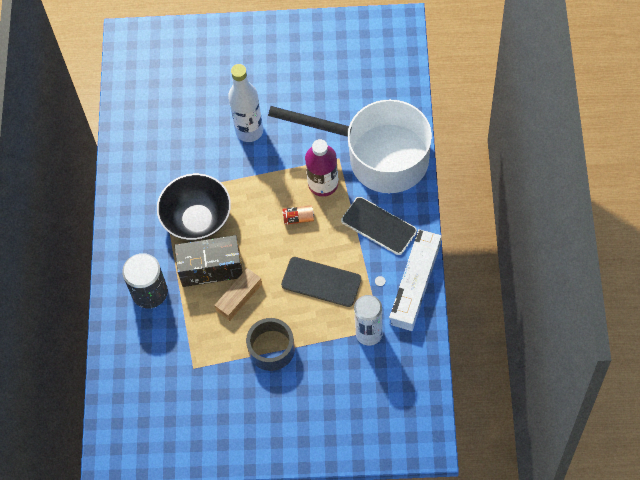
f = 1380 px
Are the camera and the battery at (298,215) separated by more than 200 centimetres? Return a boolean.
True
Tell me if the bottle at (245,106) is nearer to the camera than 400 centimetres. Return a boolean.
True
What's the distance to the spot at pixel (360,277) from the camera position? (in cm) No need to be exact. Don't use digits.
Two hundred seventy-six centimetres
The box at (208,261) closer than the spot at pixel (598,184)? Return a boolean.
True
Camera distance of the spot at pixel (358,159)? (in cm) No need to be exact. Don't use digits.
Two hundred seventy-eight centimetres
